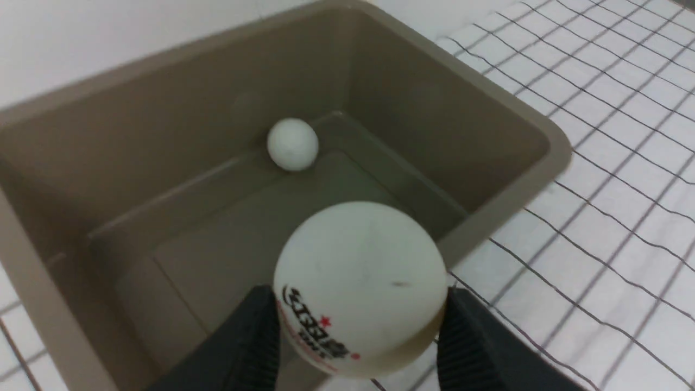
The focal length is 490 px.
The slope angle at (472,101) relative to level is 82°.
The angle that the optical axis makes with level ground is 48°.
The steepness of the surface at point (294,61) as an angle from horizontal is 81°.
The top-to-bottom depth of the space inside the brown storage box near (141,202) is 0.095 meters.
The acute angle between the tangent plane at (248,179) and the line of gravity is 89°.
